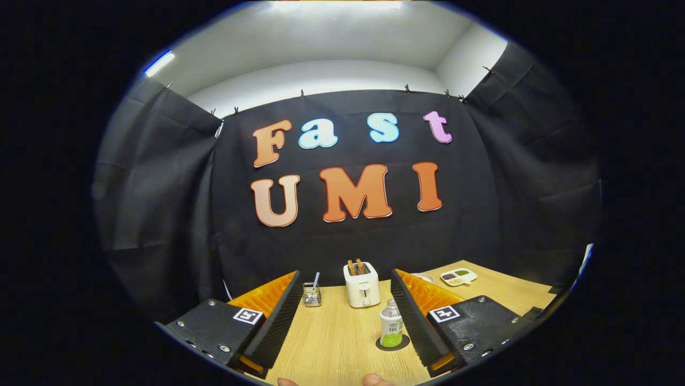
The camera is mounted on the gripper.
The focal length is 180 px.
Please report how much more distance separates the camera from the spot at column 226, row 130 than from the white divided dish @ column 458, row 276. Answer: Around 34.2 centimetres
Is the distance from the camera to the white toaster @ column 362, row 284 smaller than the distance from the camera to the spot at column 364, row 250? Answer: Yes
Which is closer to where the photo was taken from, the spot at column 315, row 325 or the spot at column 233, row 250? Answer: The spot at column 315, row 325
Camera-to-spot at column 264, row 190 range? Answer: Around 86.3 centimetres
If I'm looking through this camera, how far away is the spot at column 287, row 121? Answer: Around 95.0 centimetres
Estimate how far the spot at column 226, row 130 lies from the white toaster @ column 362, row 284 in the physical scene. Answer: Around 133.0 centimetres
